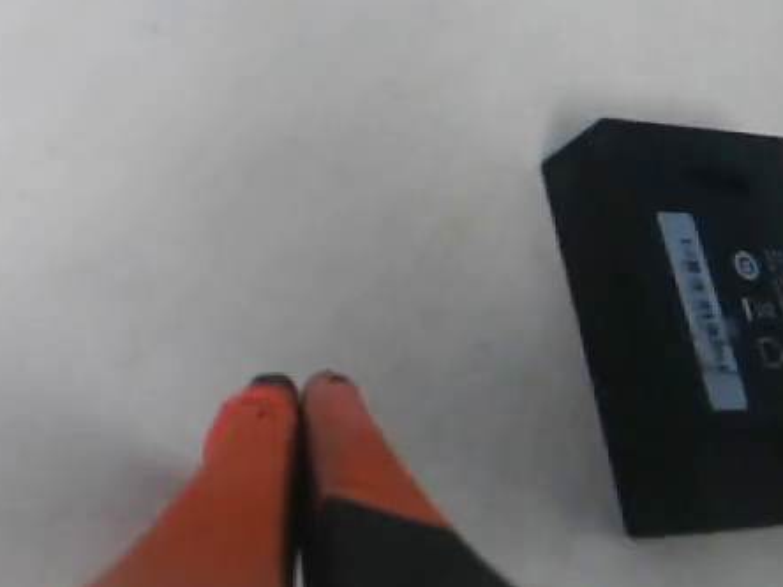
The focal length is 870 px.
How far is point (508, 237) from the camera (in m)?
0.19
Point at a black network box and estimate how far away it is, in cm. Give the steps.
Pixel: (723, 349)
Opposite edges: (672, 128), (764, 526)
Size in pixels = √((764 - 672)² + (526 - 128)²) = 408 px
Physical size ≈ 8.1 cm
Distance from the camera = focal length · physical size / size in pixels = 870 · 8.1 / 408 = 17.3 cm
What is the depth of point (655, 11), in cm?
24.3
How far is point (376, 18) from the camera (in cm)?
20.5
